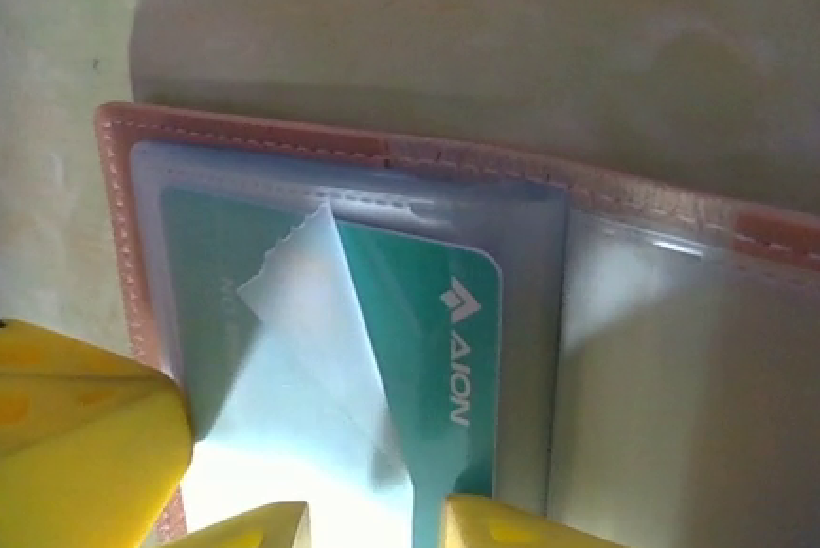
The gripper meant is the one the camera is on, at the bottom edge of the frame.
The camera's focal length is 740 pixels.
The end effector points straight at the green card located at (415, 302) after shifting zero centimetres to the right and three centimetres up.
The off-center distance of the pale card located at (302, 378) from the gripper centerline is one centimetre to the left.
